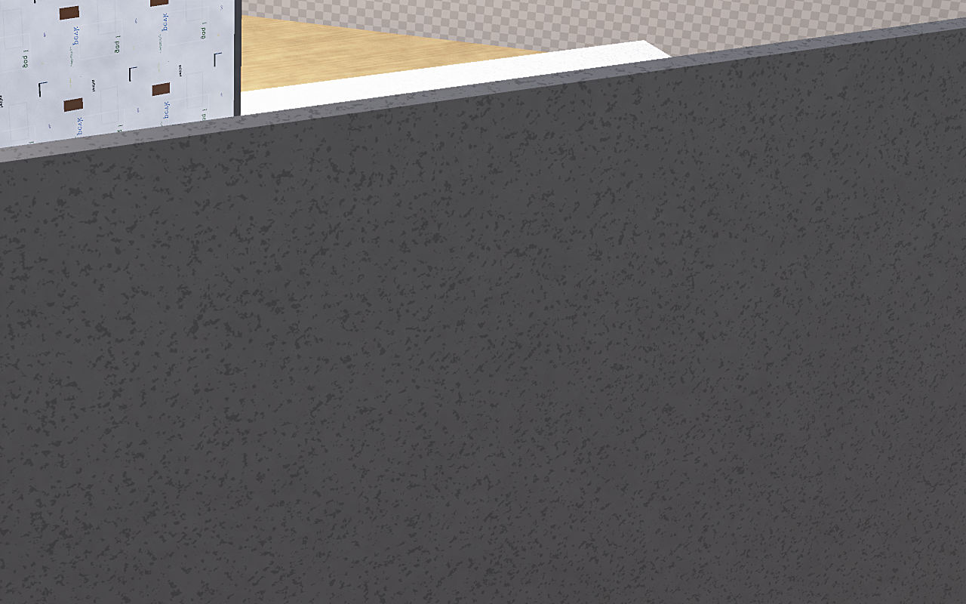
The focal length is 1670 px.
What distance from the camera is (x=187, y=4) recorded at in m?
1.68

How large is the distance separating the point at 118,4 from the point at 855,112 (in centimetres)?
73.7

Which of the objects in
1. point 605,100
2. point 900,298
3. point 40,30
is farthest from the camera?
point 40,30

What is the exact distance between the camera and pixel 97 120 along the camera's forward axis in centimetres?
167.8

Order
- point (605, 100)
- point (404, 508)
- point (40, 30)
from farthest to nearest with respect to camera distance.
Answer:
point (40, 30) > point (404, 508) > point (605, 100)

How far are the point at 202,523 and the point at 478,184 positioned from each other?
0.31 m

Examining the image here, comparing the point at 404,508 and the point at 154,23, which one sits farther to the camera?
the point at 154,23

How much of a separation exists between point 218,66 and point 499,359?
627 mm

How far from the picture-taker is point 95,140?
102.4 centimetres

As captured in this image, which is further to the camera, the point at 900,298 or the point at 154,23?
the point at 154,23

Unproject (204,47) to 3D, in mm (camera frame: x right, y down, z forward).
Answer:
(-287, -261, 1715)

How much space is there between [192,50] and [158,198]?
69.2 centimetres

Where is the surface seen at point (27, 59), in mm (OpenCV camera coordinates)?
(-438, -233, 1602)

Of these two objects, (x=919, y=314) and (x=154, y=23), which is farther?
(x=154, y=23)

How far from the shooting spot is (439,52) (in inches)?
187.14

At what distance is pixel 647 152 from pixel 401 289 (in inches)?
8.39

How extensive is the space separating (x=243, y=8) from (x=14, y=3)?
337.6 cm

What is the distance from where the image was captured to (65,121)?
1.66 m

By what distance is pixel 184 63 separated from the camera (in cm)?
170.8

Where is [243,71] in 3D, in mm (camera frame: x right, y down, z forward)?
(-649, -624, 4512)

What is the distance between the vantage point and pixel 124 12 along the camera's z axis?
164.3cm

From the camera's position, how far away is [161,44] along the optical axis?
1.68 metres

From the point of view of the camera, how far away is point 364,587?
1.30 m
